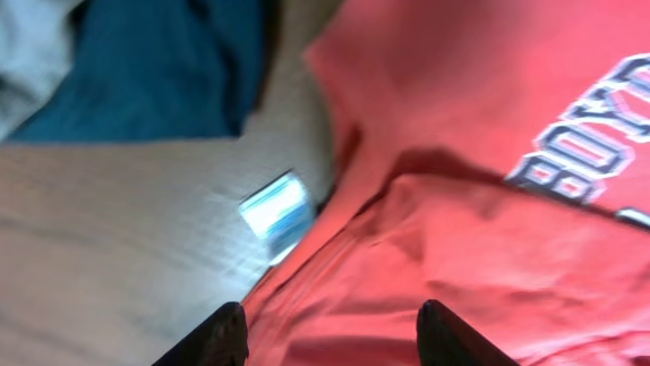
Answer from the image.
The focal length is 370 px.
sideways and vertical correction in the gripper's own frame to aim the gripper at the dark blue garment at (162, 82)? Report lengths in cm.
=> left: 6.6 centimetres and up: 4.7 centimetres
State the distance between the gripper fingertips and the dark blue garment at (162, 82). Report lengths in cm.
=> 11.2 centimetres
